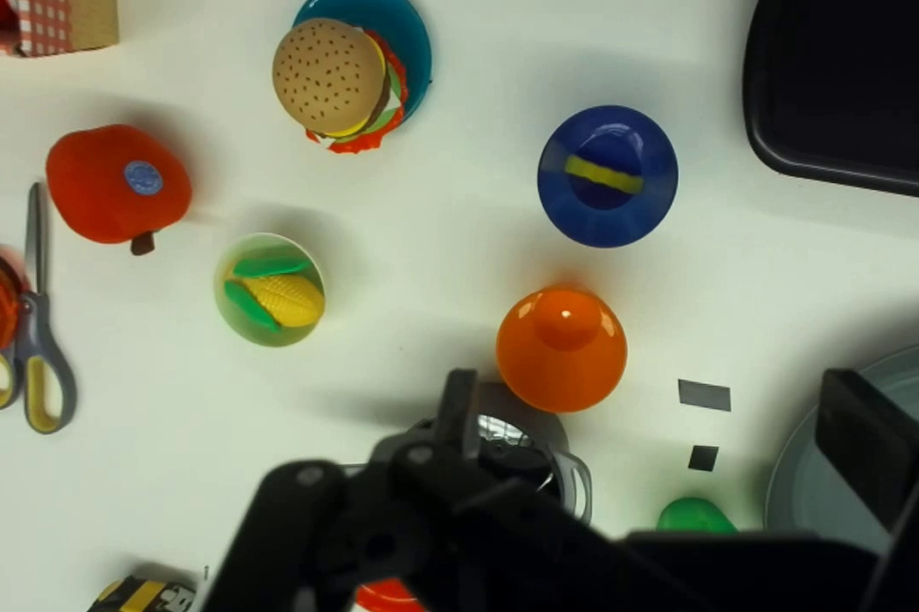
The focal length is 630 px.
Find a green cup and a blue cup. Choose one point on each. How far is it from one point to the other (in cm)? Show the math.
Green cup: pixel (262, 246), depth ≈ 43.7 cm
Blue cup: pixel (607, 177), depth ≈ 41.0 cm
Gap across the image ≈ 23.8 cm
Depth gap = 43.7 - 41.0 = 2.7 cm
Total distance = √(gap across the image² + depth gap²) = √(23.8² + 2.7²) = 24.0 cm
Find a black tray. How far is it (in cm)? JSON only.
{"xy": [909, 91], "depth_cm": 38.7}
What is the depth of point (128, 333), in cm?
50.1
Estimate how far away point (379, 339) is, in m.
0.475
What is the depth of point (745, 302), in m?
0.436
